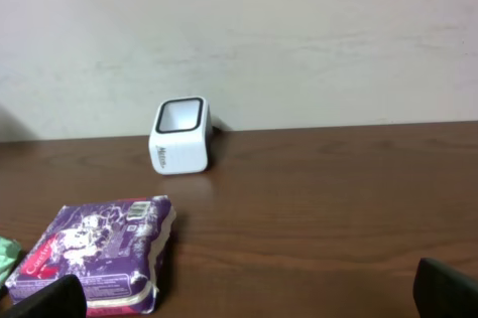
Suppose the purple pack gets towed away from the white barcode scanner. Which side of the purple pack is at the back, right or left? right
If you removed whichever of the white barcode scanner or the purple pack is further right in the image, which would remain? the purple pack
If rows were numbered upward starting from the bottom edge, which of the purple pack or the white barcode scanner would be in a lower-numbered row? the purple pack
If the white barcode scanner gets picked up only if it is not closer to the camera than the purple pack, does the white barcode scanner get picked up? yes
